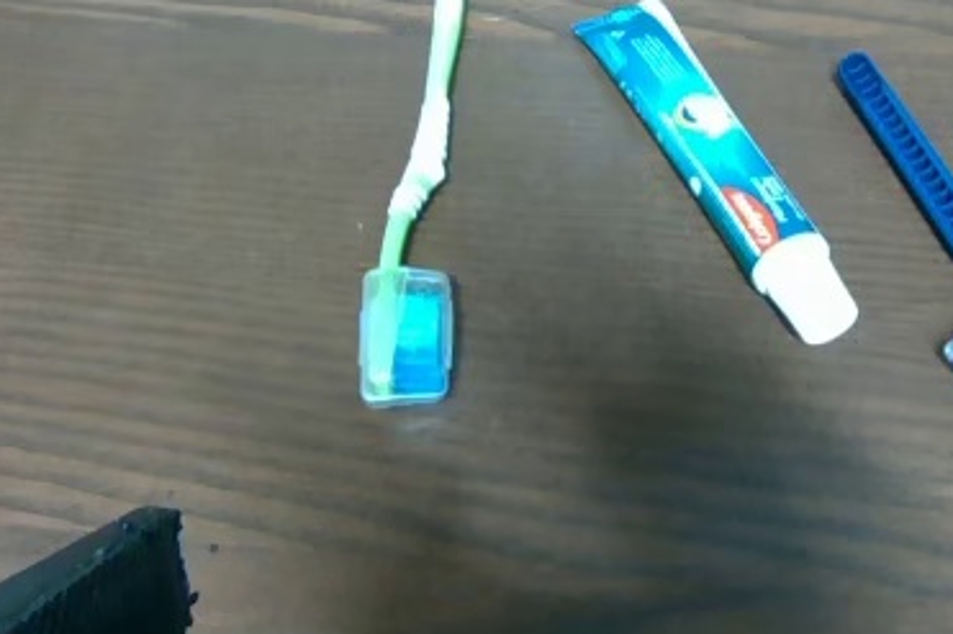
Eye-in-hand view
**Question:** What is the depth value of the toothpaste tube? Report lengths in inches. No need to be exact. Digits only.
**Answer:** 11

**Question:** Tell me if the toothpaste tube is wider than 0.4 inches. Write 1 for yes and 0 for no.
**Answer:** 1

